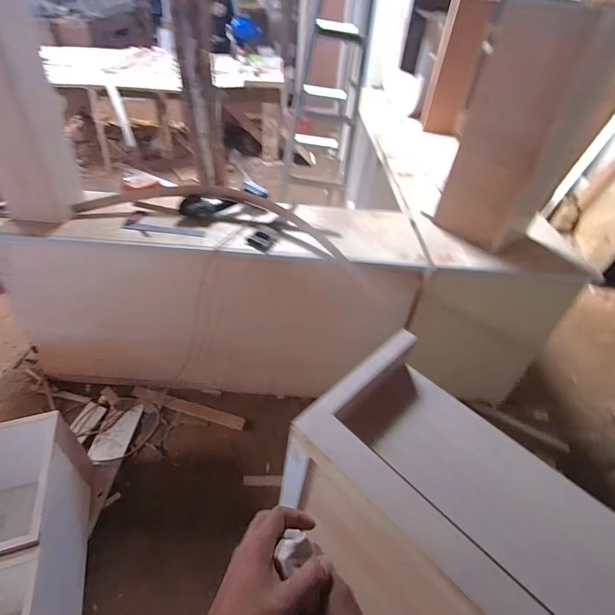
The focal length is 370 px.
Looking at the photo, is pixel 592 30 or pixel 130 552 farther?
pixel 130 552

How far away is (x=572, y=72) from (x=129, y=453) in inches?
87.05

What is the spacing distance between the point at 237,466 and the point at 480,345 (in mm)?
1415

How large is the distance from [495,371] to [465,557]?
1632 mm

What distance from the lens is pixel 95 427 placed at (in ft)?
5.755

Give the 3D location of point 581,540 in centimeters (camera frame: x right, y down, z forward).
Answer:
(57.1, 48.6, 83.5)

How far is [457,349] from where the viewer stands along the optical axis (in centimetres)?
218.8

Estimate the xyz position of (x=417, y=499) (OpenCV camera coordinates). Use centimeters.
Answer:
(18.7, 32.7, 66.4)

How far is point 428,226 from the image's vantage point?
1.553 m

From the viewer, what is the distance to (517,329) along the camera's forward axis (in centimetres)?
190.8

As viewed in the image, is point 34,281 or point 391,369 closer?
point 391,369

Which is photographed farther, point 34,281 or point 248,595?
point 34,281

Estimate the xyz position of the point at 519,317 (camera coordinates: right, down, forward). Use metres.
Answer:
(1.029, 0.049, 1.890)

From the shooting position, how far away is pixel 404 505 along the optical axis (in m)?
0.660

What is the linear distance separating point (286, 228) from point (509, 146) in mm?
826

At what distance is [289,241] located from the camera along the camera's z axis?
1410 mm

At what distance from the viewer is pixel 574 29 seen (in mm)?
1132

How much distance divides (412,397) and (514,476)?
0.278 metres

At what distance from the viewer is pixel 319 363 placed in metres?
1.857

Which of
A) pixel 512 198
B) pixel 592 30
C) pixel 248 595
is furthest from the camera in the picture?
pixel 512 198

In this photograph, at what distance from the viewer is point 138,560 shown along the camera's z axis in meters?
1.567

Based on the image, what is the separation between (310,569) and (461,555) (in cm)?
36.3

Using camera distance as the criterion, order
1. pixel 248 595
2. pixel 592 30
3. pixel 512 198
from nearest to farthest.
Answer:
pixel 248 595 < pixel 592 30 < pixel 512 198
